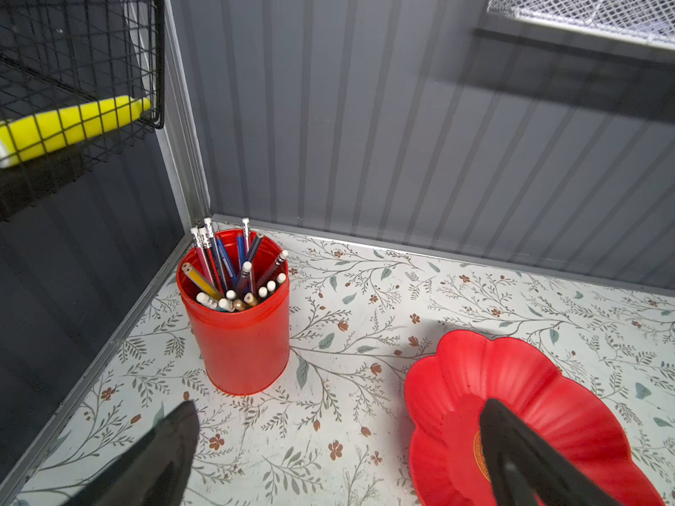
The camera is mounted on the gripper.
depth to the spot at pixel (595, 51): 0.37 m.
depth to the spot at pixel (613, 222): 0.52 m.
depth to the spot at pixel (227, 296): 0.24 m.
depth to the spot at pixel (448, 484): 0.29 m.
depth to the spot at pixel (250, 218): 0.61 m.
depth to the spot at pixel (103, 480): 0.06 m.
depth reading for the spot at pixel (399, 400): 0.36 m.
